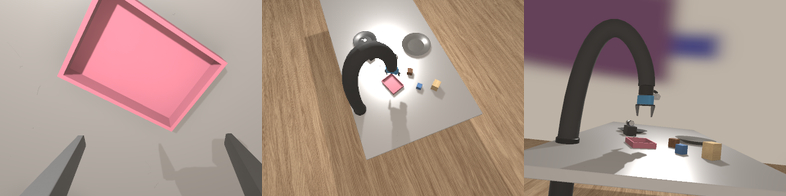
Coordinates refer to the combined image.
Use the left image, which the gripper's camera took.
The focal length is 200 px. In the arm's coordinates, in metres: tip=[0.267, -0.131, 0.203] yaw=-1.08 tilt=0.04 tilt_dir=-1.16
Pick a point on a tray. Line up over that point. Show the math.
Tray: at (138, 59)
Where the gripper would land: (149, 63)
Offset right in the picture ≈ -0.013 m
Offset up in the picture ≈ 0.005 m
Picture right, in the arm's axes = (cos(yaw), sin(yaw)) = (cos(-1.08), sin(-1.08)) = (0.471, -0.882)
Picture up, in the arm's axes = (-sin(yaw), cos(yaw)) = (0.882, 0.471)
Move = offset right × picture right + offset up × picture up = -0.013 × (0.471, -0.882) + 0.005 × (0.882, 0.471) = (-0.002, 0.014) m
Goal = tip + move = (0.267, -0.131) + (-0.002, 0.014) = (0.265, -0.117) m
Length of the move = √((-0.002)² + 0.014²) = 0.014 m
Lined up to begin with (within 0.02 m)? 0.014 < 0.02, so yes
